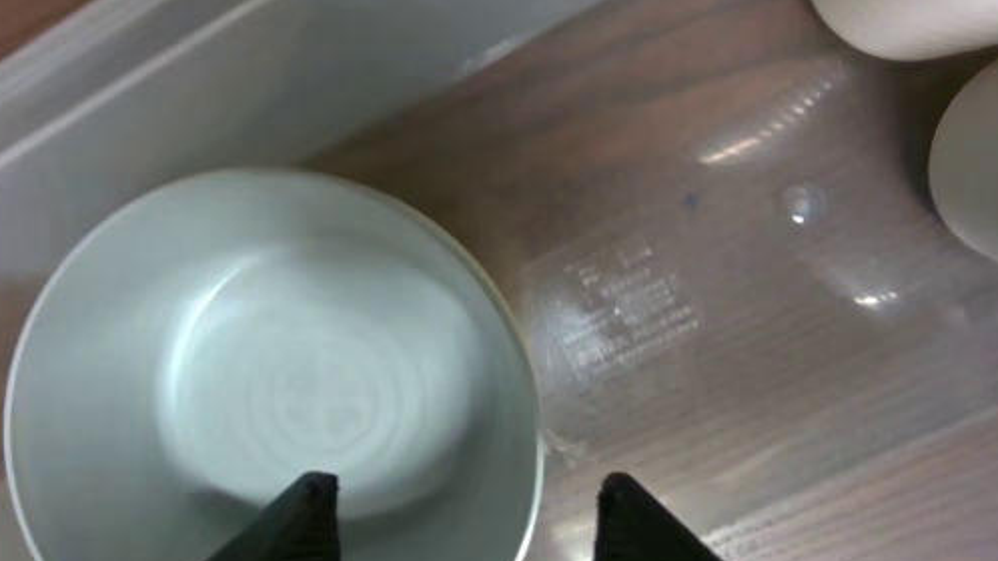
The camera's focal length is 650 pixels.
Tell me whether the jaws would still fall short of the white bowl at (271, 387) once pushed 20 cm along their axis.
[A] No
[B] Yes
A
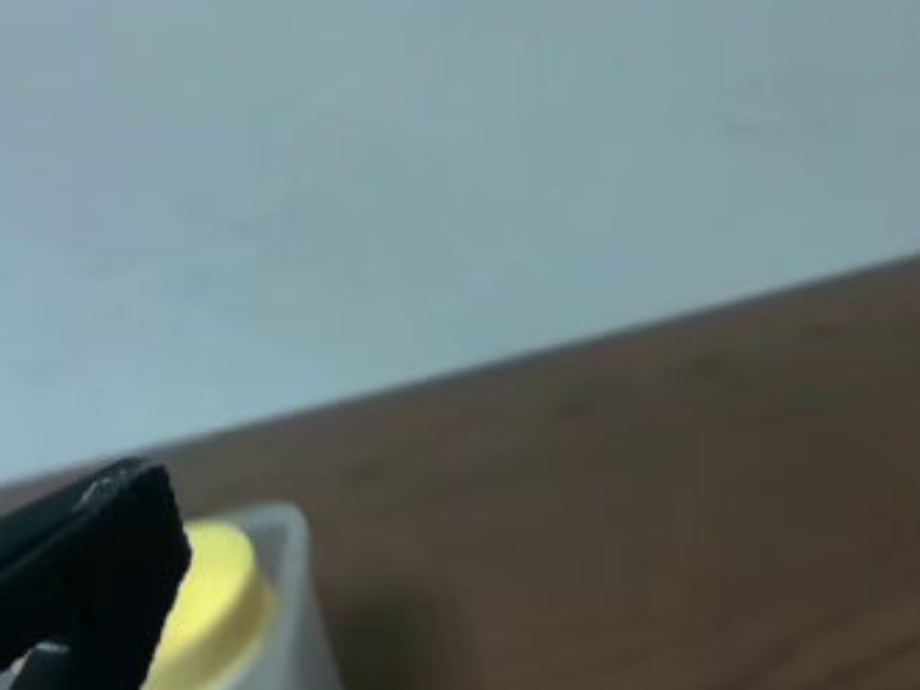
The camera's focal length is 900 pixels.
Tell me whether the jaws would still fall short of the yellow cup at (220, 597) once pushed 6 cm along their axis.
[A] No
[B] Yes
B
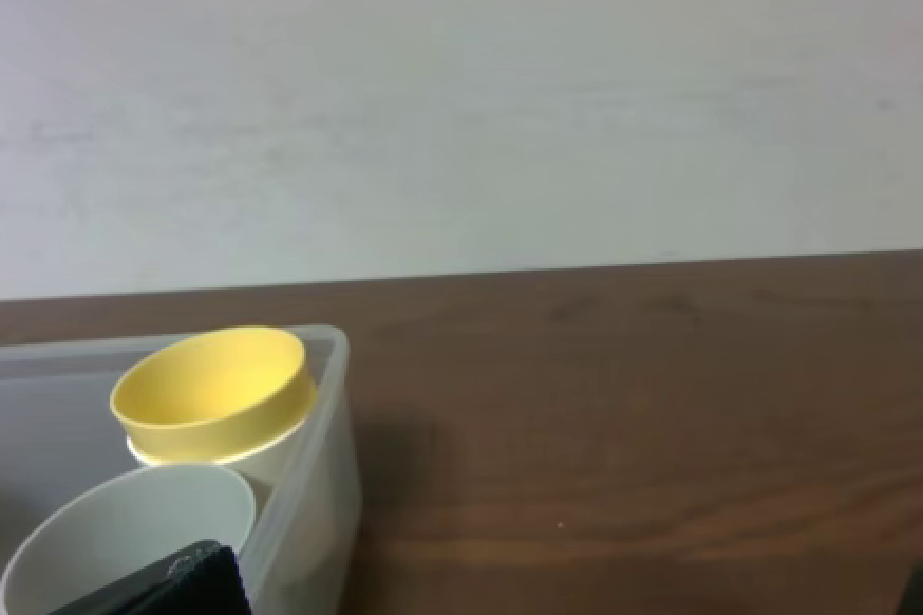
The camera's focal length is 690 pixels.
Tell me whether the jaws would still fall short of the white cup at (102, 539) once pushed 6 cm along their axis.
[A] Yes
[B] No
A
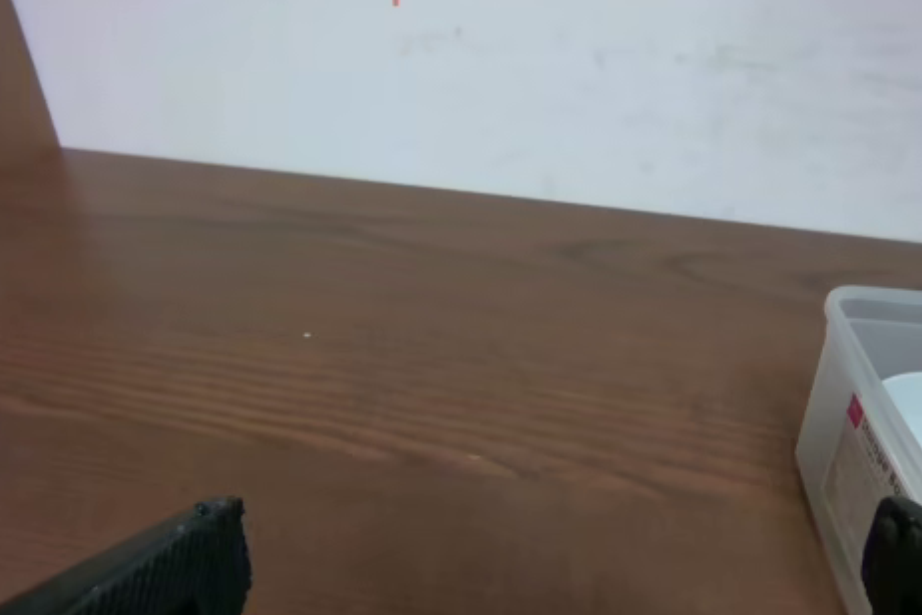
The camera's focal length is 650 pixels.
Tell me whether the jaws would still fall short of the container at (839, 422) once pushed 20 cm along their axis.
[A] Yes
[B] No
B
